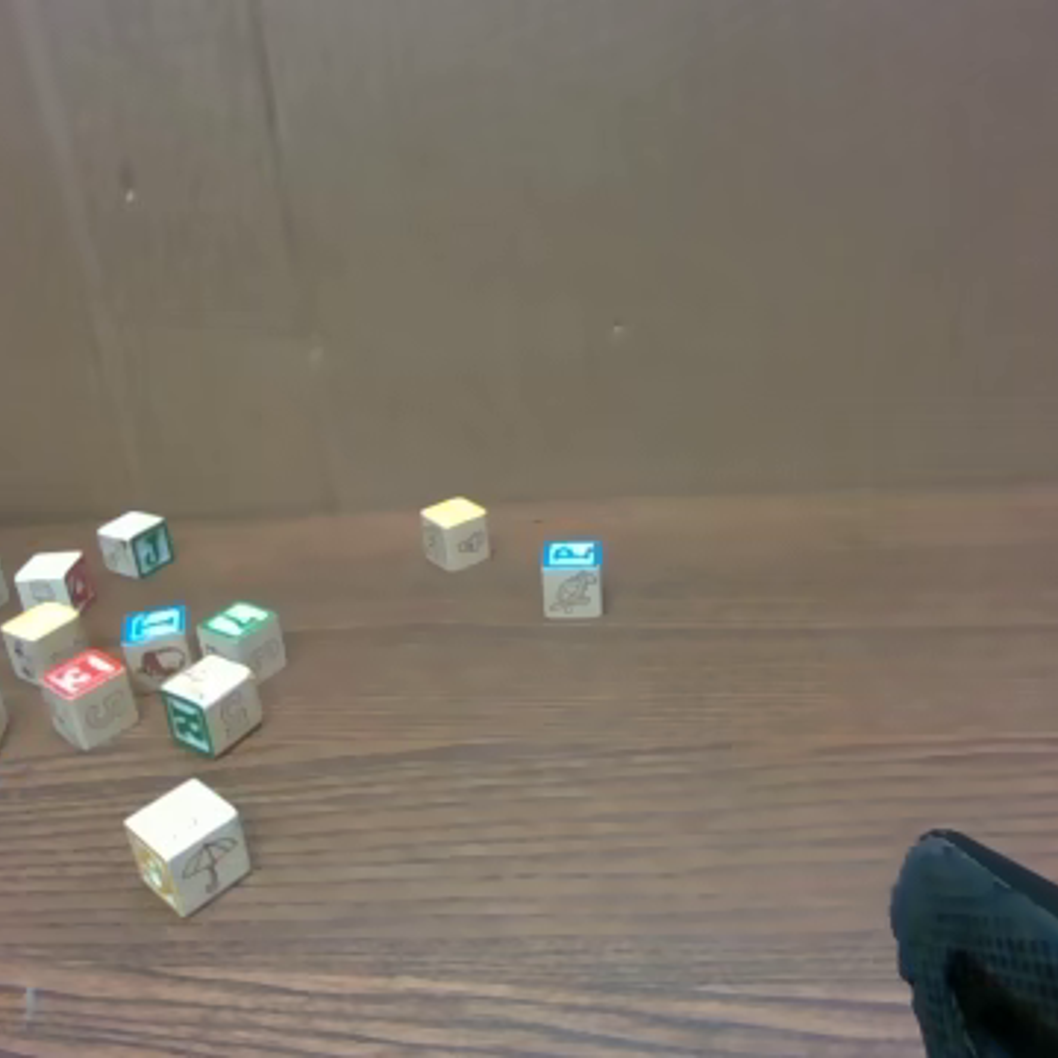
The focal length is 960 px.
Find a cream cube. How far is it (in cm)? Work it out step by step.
Pixel: (42, 633)
Opposite edges: (10, 661), (78, 616)
Apparent span = sqrt((78 - 10)**2 + (661 - 616)**2) = 82 px
Actual span ~ 4.2 cm
Distance = focal length * actual span / apparent span = 960 * 4.2 / 82 = 49.2 cm
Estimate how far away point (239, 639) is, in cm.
45.5
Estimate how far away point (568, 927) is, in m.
0.316
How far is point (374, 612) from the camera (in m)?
0.524
